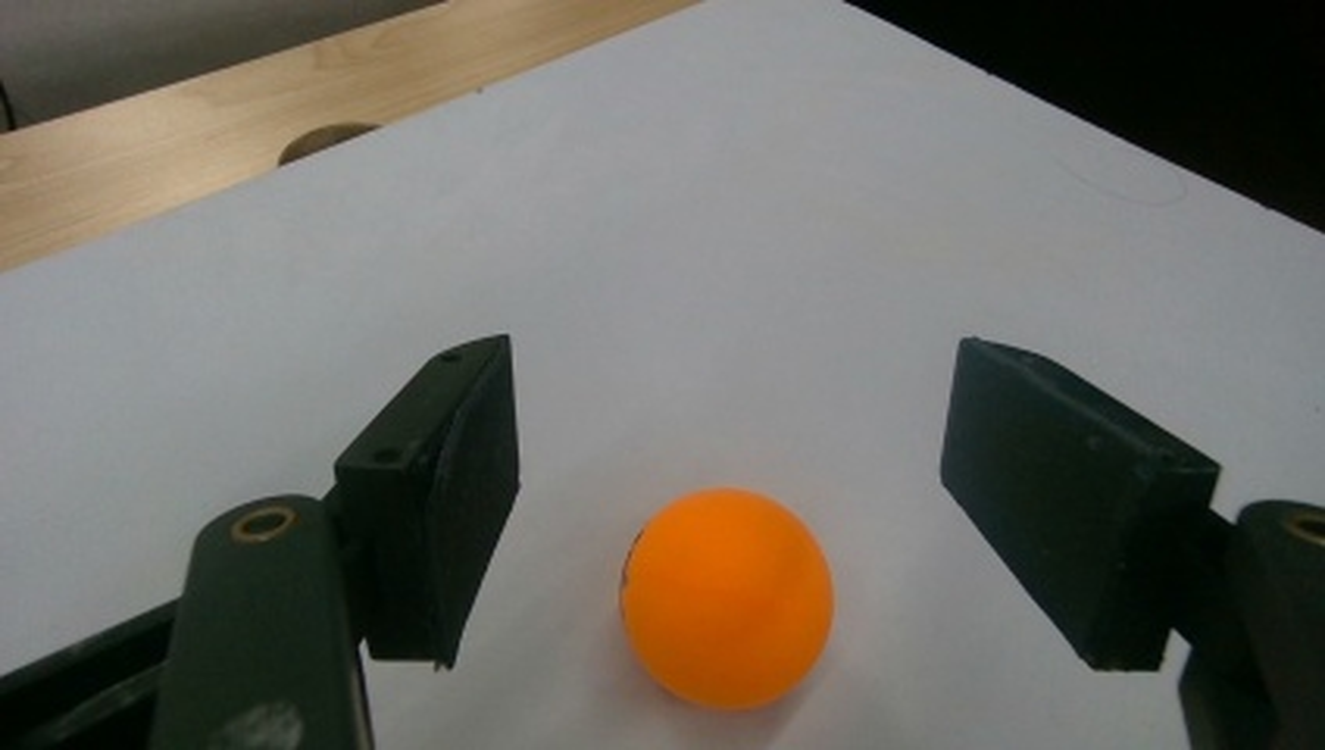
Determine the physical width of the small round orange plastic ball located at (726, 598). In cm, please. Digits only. 3.9
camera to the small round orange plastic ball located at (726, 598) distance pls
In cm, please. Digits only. 11.6
